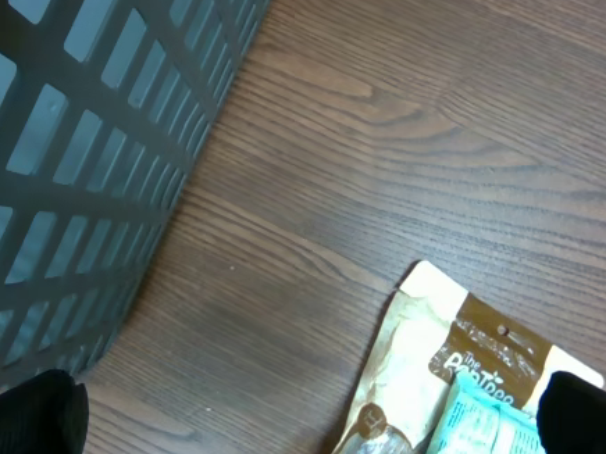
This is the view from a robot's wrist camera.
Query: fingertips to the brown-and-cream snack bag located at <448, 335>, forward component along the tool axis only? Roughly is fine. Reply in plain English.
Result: To be level with the brown-and-cream snack bag, the gripper must still advance 0.18 m.
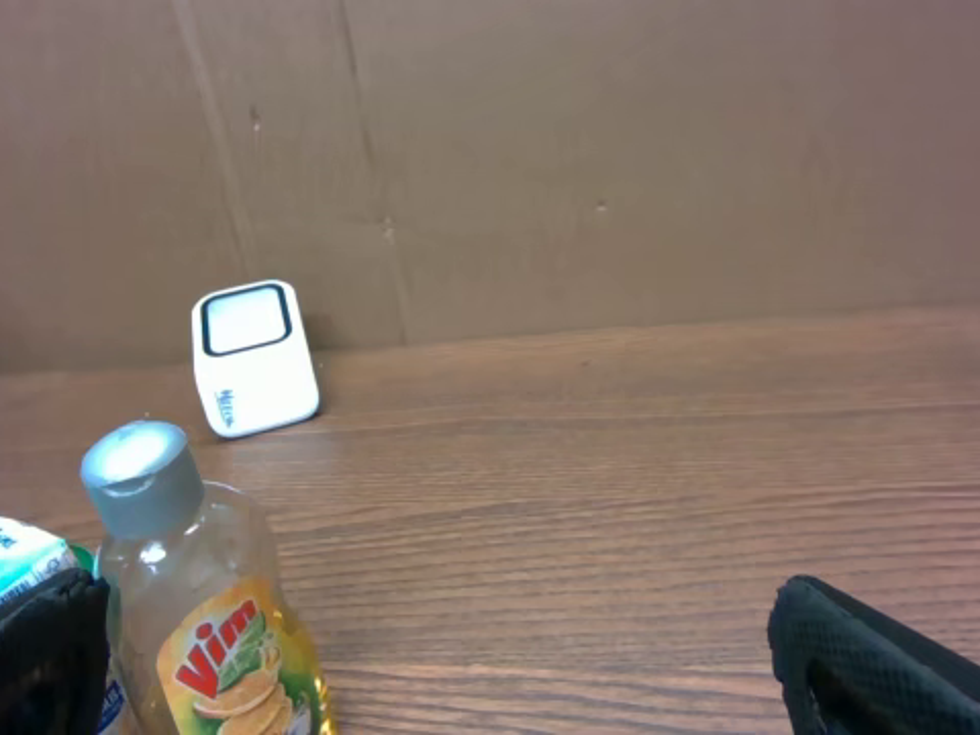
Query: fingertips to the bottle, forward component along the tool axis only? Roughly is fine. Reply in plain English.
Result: To be level with the bottle, the gripper must still advance 0.08 m.
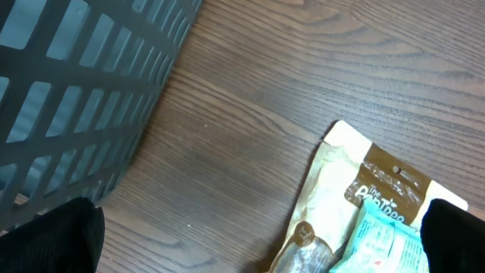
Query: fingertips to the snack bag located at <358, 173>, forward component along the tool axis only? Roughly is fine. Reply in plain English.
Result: To be level with the snack bag located at <358, 173>, the gripper must still advance 0.18 m.
